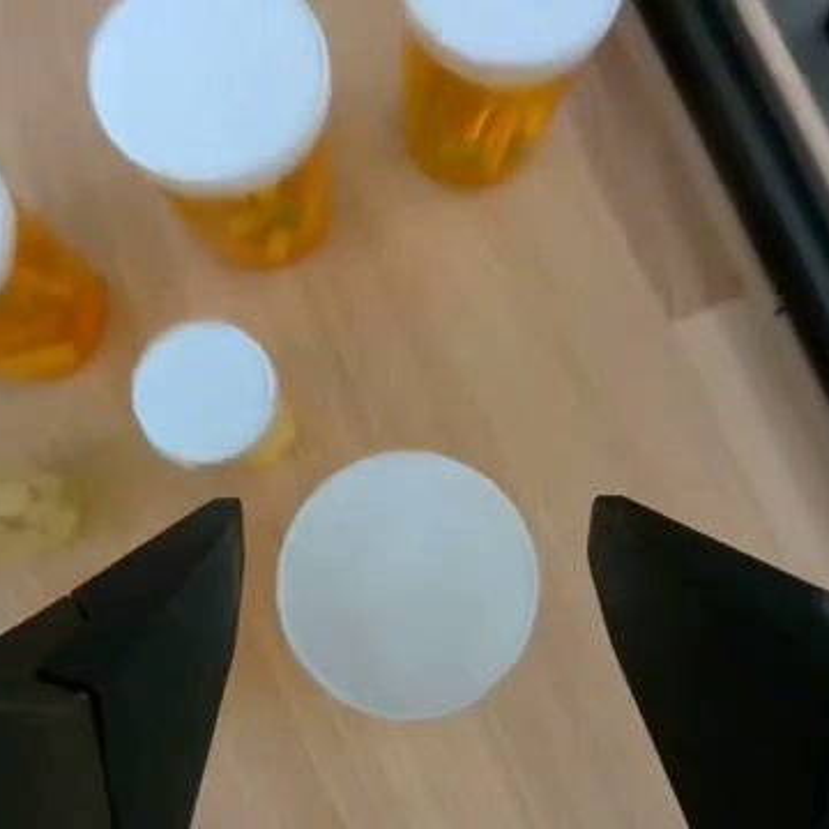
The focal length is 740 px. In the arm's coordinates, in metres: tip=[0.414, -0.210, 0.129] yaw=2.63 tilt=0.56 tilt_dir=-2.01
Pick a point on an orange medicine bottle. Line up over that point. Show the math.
Orange medicine bottle: at (406, 583)
Where the gripper would land: (436, 542)
Offset right in the image ≈ -0.006 m
Offset up in the image ≈ -0.007 m
Image right, in the arm's axes = (cos(yaw), sin(yaw)) = (cos(2.63), sin(2.63)) = (-0.872, 0.490)
Image up, in the arm's axes = (-sin(yaw), cos(yaw)) = (-0.490, -0.872)
Move = offset right × image right + offset up × image up = -0.006 × (-0.872, 0.490) + (-0.007) × (-0.490, -0.872) = (0.009, 0.003) m
Goal = tip + move = (0.414, -0.210) + (0.009, 0.003) = (0.423, -0.207) m
Distance to move = √(0.009² + 0.003²) = 0.009 m
Lined up to begin with (within 0.02 m)? 0.009 < 0.02, so yes
